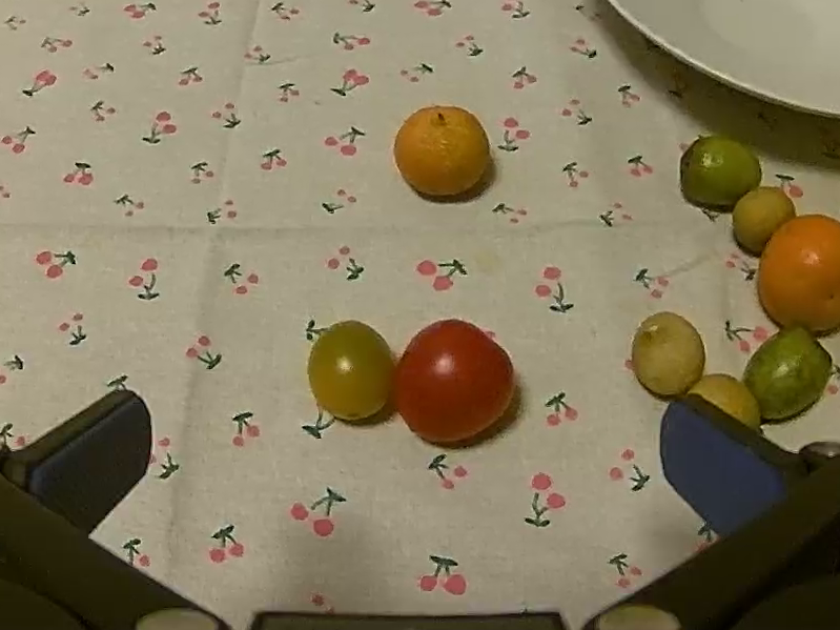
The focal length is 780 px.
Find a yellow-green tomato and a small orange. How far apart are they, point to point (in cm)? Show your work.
Yellow-green tomato: pixel (349, 368), depth: about 24.3 cm
Small orange: pixel (442, 150), depth: about 29.5 cm
Offset in the image plane: about 7.9 cm
Depth offset = 29.5 - 24.3 = 5.2 cm
Distance = sqrt(offset in the image plane^2 + depth offset^2) = sqrt(7.9^2 + 5.2^2) = 9.5 cm
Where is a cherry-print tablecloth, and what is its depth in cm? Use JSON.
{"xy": [207, 98], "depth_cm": 34.5}
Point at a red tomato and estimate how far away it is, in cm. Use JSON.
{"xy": [452, 379], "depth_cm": 23.5}
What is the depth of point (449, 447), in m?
0.25
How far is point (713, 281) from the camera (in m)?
0.28
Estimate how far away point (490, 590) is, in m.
0.22
